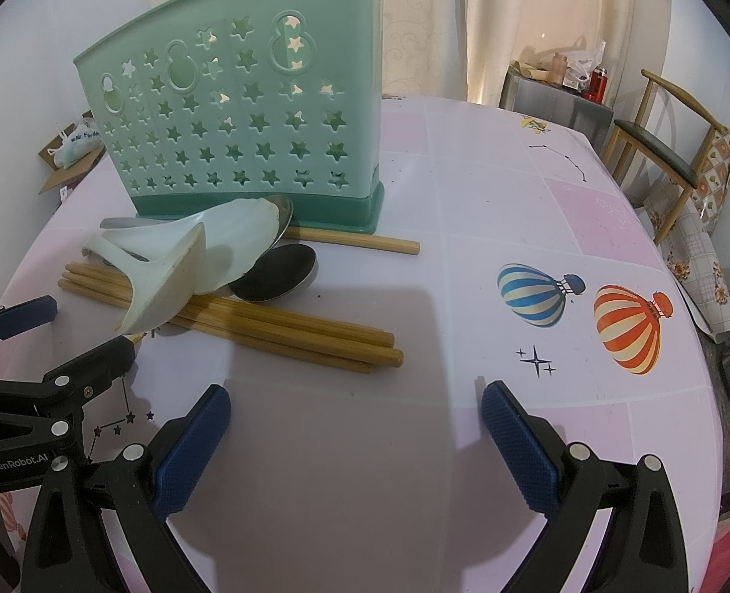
nearer of point x=359, y=76 and point x=417, y=560: point x=417, y=560
point x=222, y=314 distance from lens: 131 mm
camera-nearest of point x=466, y=122 and point x=359, y=197: point x=359, y=197
